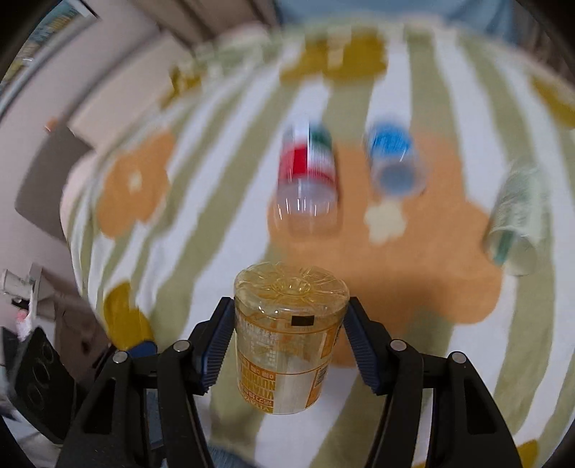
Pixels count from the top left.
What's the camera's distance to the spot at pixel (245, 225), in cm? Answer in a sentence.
The distance from the camera to the spot at pixel (245, 225) is 27.4 centimetres.
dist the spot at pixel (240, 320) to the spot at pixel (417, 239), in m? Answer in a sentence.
The vector from the spot at pixel (240, 320) to the spot at pixel (417, 239) has a length of 0.175 metres.
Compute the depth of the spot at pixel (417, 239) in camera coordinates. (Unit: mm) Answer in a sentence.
Seen from the camera, the spot at pixel (417, 239) lies at a depth of 185 millimetres.
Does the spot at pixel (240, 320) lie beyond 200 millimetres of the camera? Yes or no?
no
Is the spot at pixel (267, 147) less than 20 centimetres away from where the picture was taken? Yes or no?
no
